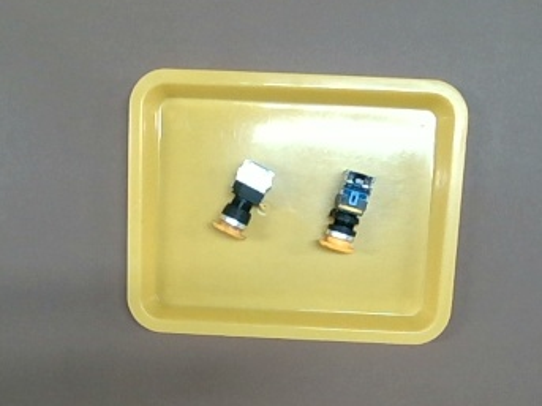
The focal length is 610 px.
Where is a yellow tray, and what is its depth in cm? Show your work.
Position in the image: (196, 122)
Edge pixels: (128, 198), (458, 214)
Size in pixels = sqrt((458 - 128)**2 + (214 - 198)**2) = 330 px
Real size ~ 33.4 cm
Depth = focal length * real size / size in pixels = 610 * 33.4 / 330 = 61.7 cm
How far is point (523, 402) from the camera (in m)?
0.661
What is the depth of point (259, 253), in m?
0.652
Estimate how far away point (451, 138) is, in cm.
60.5
